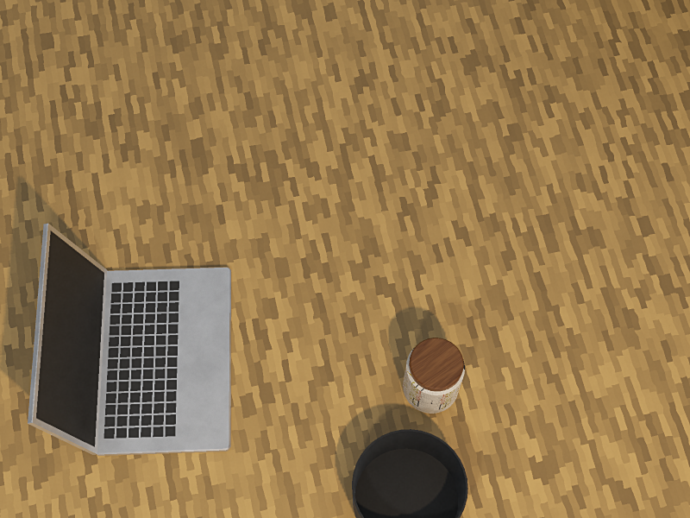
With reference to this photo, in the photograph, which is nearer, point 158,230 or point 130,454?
point 130,454

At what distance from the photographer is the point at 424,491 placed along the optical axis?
1.74 metres

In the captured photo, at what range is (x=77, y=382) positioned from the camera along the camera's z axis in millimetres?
1726

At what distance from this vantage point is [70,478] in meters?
1.75

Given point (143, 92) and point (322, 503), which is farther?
point (143, 92)

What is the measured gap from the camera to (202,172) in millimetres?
1972

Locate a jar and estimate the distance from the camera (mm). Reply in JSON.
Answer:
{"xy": [433, 375], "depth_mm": 1696}

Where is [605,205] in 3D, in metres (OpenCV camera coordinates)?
(0.450, -0.091, 1.951)

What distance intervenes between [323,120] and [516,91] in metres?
0.35

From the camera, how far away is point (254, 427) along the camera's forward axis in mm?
1785

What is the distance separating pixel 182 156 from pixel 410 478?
68.7 cm

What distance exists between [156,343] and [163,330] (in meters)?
0.02

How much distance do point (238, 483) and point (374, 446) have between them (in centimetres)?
22.4

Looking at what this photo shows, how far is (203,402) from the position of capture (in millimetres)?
1789

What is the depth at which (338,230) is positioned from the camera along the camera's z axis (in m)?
1.93

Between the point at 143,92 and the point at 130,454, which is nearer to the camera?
the point at 130,454

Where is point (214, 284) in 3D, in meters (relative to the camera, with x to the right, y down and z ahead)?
(-0.216, 0.042, 1.872)

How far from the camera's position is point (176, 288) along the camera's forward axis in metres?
1.87
